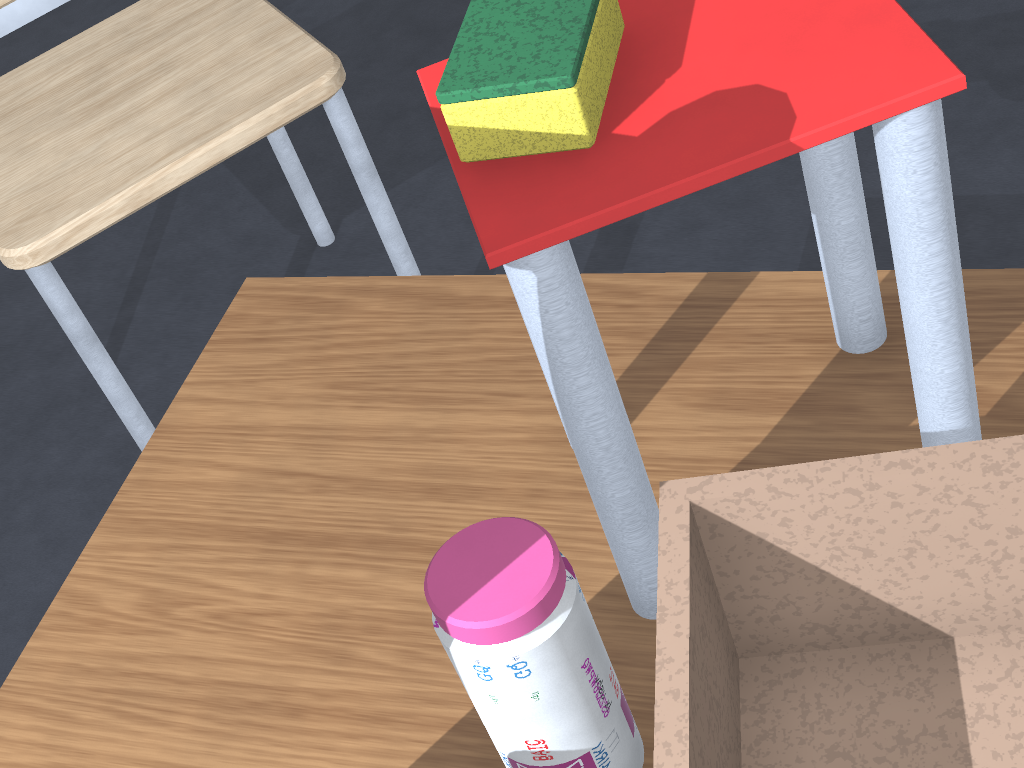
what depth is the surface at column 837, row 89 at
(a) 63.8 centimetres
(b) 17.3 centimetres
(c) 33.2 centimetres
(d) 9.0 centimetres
a
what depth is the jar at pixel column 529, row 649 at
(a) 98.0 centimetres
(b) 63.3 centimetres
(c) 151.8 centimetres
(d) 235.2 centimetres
b
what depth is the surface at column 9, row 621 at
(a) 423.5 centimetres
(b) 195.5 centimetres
b
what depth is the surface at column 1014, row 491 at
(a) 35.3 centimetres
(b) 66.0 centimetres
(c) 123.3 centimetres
b
